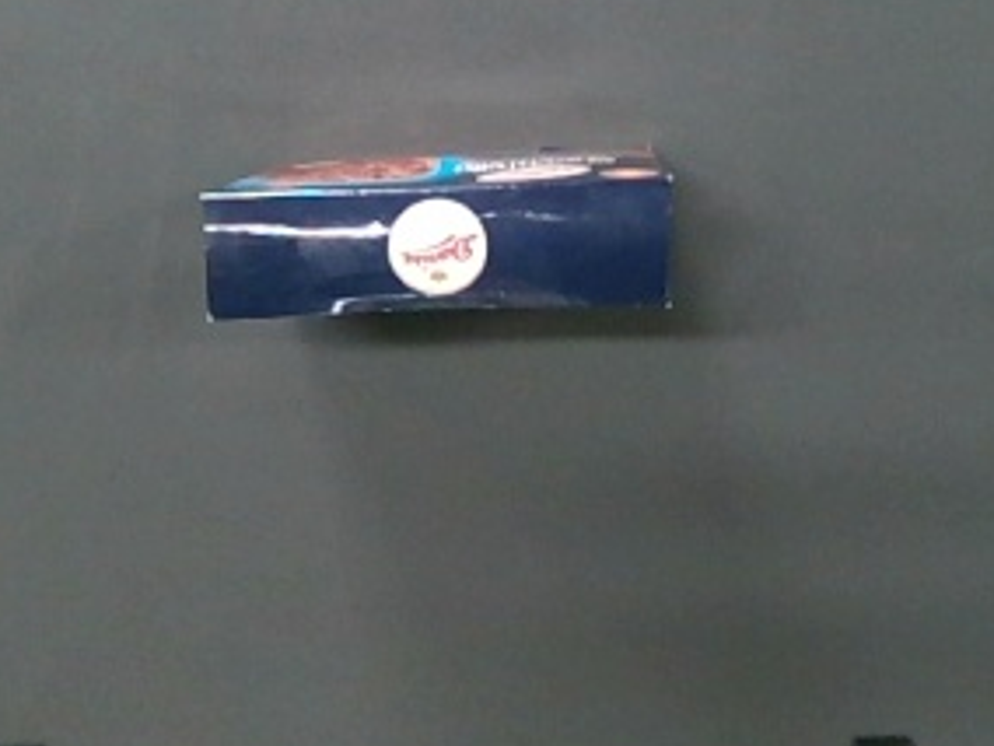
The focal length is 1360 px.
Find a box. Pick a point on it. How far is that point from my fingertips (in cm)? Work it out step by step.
Where the fingertips would meet: at (438, 741), depth ~ 16.3 cm
Box: at (439, 239), depth ~ 43.6 cm
Forward = object depth - fingertip depth = 43.6 - 16.3 = 27.3 cm
Right of the fingertips ~ -2.0 cm
Down from the fingertips ~ -7.3 cm
Distance = sqrt(forward**2 + right**2 + down**2) = sqrt(27.3**2 + (-2.0)**2 + (-7.3)**2) = 28.3 cm
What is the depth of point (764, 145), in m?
0.556
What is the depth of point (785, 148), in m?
0.556
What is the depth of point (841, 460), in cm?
57.6
